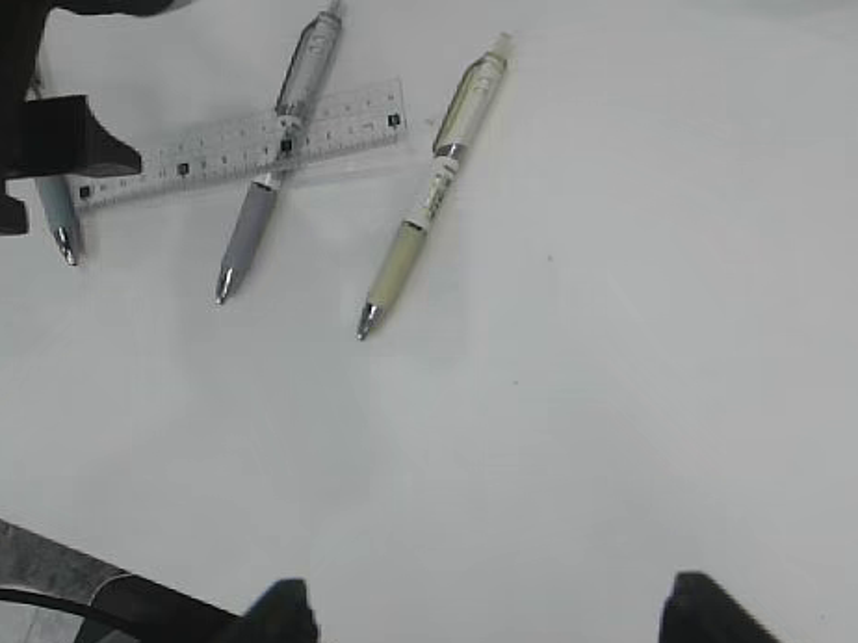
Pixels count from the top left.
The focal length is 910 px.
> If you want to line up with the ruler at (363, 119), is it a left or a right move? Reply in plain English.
To reach the ruler at (363, 119), the hand has to go left.
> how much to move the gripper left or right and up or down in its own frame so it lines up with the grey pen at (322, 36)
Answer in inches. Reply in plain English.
To line the gripper up with the grey pen at (322, 36) in its own frame, it should move 2.5in left and 2.2in up.
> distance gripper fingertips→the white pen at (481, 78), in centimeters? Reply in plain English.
Distance from the claw tips to the white pen at (481, 78) is estimated at 32.4cm.
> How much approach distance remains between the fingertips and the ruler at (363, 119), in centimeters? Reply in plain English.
Along where the gripper points, the separation between its tips and the ruler at (363, 119) is 32.8cm.
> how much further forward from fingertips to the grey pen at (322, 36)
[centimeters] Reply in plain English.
To be level with the grey pen at (322, 36), the gripper must still advance 34.2cm.
